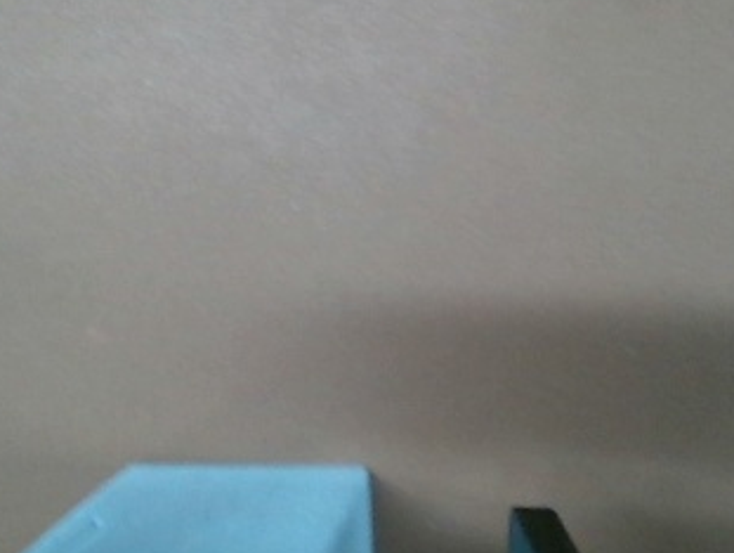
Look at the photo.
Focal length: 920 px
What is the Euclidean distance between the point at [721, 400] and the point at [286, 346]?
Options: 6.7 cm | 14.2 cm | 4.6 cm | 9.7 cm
9.7 cm
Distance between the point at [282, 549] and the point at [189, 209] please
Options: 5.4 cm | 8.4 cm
8.4 cm
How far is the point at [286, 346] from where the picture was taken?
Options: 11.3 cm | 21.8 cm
21.8 cm
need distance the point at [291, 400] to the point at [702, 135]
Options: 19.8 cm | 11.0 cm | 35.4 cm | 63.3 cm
11.0 cm
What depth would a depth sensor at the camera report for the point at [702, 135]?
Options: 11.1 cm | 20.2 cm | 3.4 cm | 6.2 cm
20.2 cm
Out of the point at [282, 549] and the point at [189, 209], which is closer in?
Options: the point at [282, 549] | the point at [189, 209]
the point at [282, 549]
